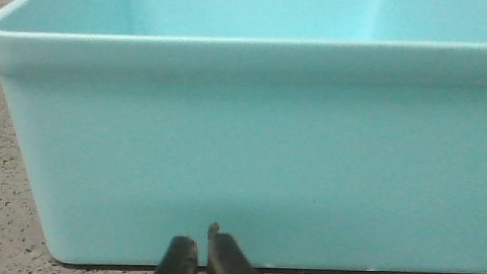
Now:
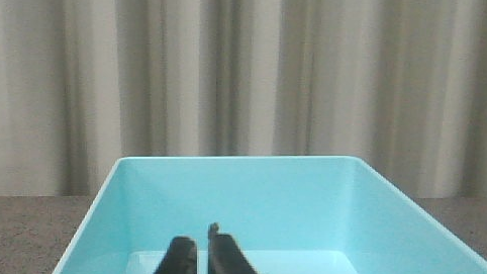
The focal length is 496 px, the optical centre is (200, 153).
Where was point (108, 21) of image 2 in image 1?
out of view
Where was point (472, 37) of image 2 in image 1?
out of view
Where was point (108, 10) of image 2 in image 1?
out of view
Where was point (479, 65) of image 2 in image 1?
out of view
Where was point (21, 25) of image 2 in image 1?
out of view
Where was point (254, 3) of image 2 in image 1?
out of view
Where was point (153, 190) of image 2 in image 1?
out of view
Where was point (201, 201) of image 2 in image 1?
out of view
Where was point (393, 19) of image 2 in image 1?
out of view
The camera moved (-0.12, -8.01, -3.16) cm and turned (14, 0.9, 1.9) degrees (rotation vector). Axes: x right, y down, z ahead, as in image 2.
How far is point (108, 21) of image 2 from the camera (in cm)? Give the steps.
In image 1: out of view, so can't triangulate
Depth by eye ≈ 62.4 cm
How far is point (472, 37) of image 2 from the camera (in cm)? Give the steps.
In image 1: out of view, so can't triangulate
Depth by eye ≈ 63.0 cm
